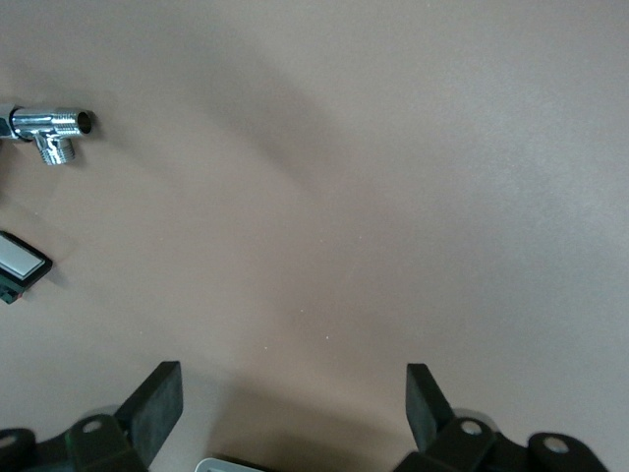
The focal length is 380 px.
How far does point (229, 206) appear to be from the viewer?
0.943 ft

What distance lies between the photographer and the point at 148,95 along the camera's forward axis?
255 millimetres

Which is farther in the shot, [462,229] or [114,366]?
[114,366]

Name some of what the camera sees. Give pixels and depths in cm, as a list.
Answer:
- small chrome pipe fitting [47,128]: 25.2 cm

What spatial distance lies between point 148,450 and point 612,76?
0.30 m

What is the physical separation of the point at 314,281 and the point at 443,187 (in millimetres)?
124

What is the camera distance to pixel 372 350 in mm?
339

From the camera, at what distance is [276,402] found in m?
0.39

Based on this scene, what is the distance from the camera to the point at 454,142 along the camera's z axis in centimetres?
24.9

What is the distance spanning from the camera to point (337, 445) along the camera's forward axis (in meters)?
0.41

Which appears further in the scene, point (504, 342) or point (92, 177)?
point (504, 342)

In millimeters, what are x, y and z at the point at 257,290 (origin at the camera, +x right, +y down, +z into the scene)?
(-50, 42, 321)

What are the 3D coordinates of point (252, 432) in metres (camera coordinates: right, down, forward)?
(-0.071, 0.208, 0.411)

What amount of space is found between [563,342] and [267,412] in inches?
11.20

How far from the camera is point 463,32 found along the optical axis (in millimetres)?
221

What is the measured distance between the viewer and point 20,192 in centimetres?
29.9

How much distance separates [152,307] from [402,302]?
8.66 inches

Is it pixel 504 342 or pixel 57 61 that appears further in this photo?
pixel 504 342
